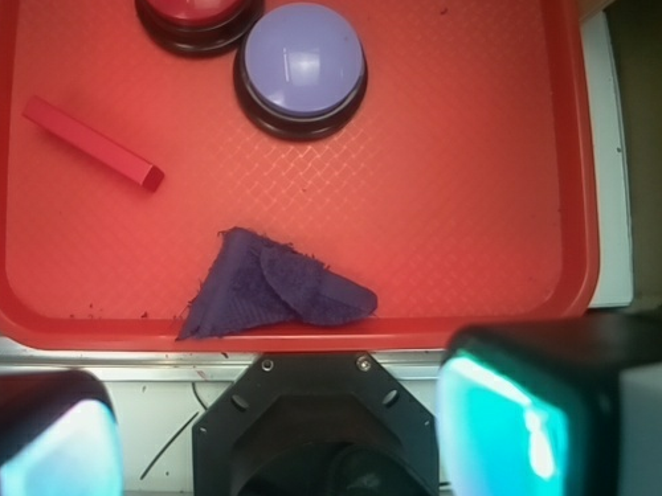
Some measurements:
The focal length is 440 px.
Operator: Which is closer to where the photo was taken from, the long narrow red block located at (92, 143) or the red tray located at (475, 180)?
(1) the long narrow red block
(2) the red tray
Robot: (1) the long narrow red block
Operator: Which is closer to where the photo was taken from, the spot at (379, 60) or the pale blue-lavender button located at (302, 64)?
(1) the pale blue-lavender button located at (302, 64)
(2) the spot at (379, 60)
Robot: (1) the pale blue-lavender button located at (302, 64)
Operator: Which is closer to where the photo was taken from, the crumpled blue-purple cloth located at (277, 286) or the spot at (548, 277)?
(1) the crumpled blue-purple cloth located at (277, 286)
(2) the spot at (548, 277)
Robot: (1) the crumpled blue-purple cloth located at (277, 286)
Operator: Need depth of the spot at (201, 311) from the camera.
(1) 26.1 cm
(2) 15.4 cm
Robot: (1) 26.1 cm
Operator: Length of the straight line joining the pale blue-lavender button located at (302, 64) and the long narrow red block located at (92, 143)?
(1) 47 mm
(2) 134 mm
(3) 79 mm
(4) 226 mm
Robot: (2) 134 mm
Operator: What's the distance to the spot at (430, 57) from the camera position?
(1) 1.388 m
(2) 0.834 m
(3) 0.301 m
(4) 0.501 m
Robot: (3) 0.301 m
